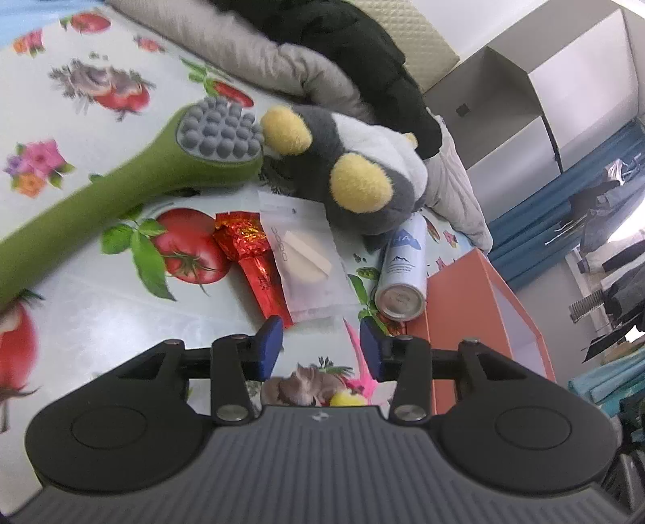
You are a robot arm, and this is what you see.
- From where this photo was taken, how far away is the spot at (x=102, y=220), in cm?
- 15.7 centimetres
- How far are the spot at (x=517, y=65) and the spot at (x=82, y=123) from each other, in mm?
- 2005 millimetres
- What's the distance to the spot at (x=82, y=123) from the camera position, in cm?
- 18.0 centimetres
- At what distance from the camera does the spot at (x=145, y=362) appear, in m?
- 0.079 metres
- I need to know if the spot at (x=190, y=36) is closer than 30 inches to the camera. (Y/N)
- Y
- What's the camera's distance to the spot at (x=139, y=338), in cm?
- 15.2 centimetres
